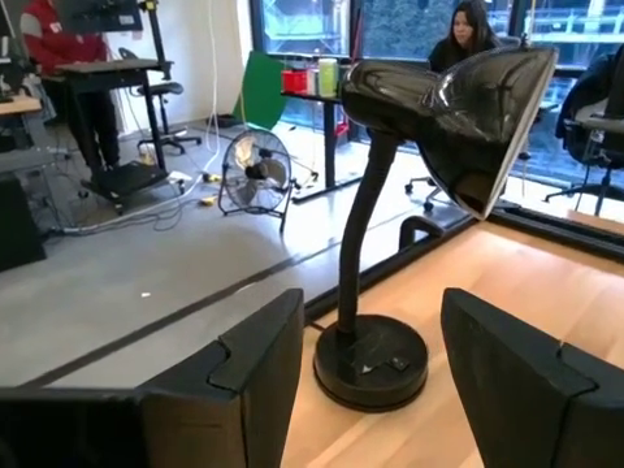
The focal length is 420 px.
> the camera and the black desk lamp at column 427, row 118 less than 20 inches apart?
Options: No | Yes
Yes
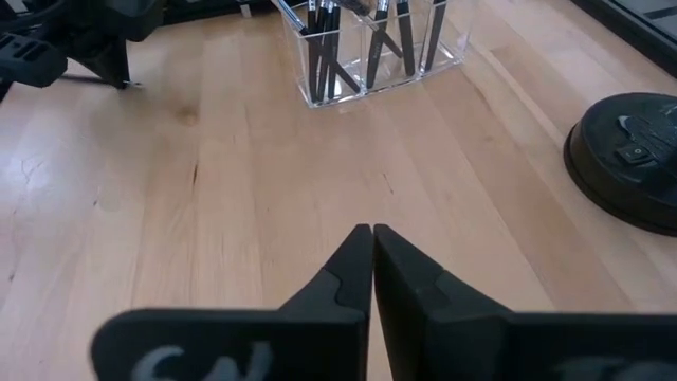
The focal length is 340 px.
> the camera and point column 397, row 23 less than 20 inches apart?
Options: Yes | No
Yes
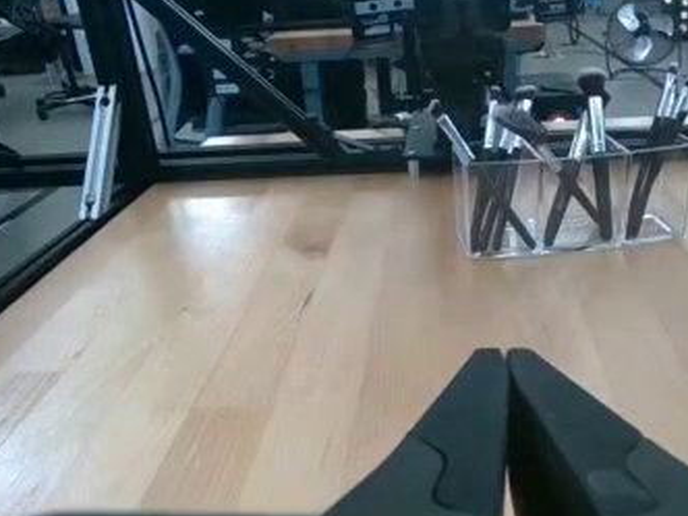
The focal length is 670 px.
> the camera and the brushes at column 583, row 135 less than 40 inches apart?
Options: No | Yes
Yes
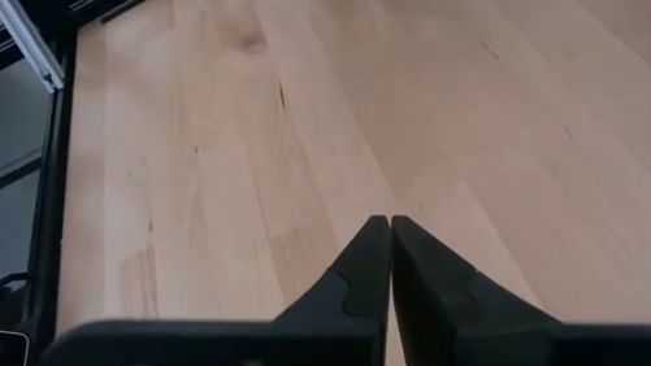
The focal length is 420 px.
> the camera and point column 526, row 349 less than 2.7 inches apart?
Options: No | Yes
Yes
